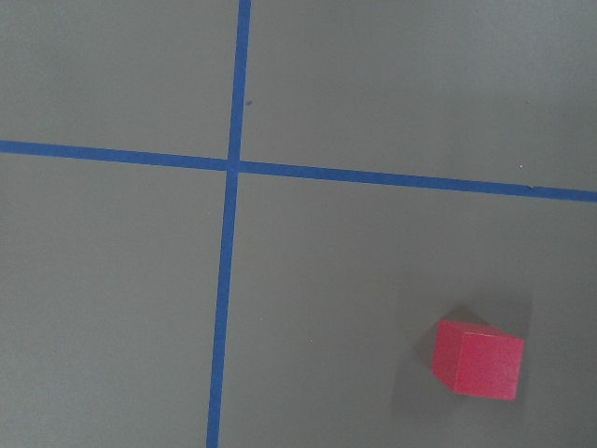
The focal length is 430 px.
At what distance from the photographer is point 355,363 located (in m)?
0.38

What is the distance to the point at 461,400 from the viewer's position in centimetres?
39.2

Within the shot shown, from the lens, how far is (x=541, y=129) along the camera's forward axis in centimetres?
39.4

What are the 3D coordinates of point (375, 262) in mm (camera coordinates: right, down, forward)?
(68, 33, 384)

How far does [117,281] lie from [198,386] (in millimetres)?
114

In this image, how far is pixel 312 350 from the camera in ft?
1.25

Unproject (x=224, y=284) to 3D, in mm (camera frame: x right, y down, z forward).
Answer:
(-64, 51, 375)

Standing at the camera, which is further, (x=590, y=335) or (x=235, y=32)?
(x=590, y=335)

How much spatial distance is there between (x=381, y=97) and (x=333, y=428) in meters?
0.30

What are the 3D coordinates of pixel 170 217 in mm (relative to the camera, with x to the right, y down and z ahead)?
(-110, -7, 371)

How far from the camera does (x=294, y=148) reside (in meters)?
0.38

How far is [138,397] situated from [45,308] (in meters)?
0.11

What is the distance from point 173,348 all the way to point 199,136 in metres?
0.18

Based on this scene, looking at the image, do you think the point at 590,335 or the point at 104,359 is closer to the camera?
the point at 104,359

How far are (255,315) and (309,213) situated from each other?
10.1cm

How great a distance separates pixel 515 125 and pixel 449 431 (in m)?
0.28

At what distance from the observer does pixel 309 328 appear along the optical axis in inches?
15.00

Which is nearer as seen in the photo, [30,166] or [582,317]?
[30,166]

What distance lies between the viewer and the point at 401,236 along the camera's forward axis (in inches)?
15.18

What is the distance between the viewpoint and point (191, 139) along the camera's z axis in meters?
0.37

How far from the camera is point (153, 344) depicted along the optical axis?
0.37 m
